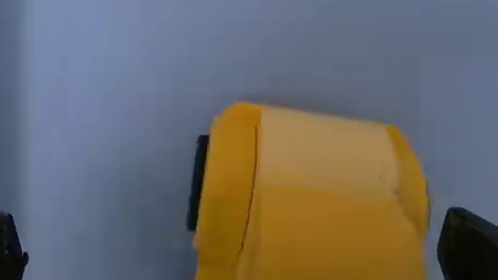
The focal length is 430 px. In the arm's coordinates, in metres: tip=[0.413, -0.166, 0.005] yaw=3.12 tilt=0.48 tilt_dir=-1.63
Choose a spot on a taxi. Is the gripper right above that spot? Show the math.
Taxi: pixel (331, 238)
Where the gripper would land: (230, 236)
Offset right in the picture ≈ 0.019 m
Offset up in the picture ≈ 0.003 m
Picture right, in the arm's axes = (cos(yaw), sin(yaw)) = (cos(3.12), sin(3.12)) = (-1.000, 0.022)
Picture up, in the arm's axes = (-sin(yaw), cos(yaw)) = (-0.022, -1.000)
Move = offset right × picture right + offset up × picture up = 0.019 × (-1.000, 0.022) + 0.003 × (-0.022, -1.000) = (-0.019, -0.003) m
New position = tip + move = (0.413, -0.166) + (-0.019, -0.003) = (0.394, -0.169) m
Distance to move = √((-0.019)² + (-0.003)²) = 0.019 m
Lined up (within 0.02 m)? 0.019 < 0.02, so yes
